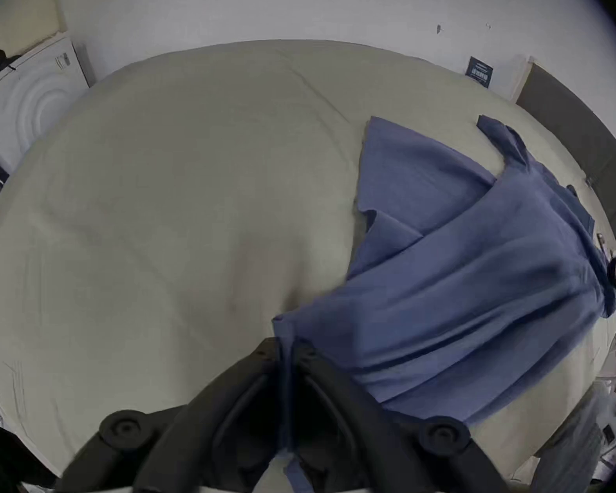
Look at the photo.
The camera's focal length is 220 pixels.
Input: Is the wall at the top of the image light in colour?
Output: Yes, it is
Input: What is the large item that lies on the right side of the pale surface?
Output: A piece of blue fabric
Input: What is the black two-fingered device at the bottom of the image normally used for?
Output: Gripping and holding objects
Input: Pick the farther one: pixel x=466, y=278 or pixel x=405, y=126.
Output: pixel x=405, y=126
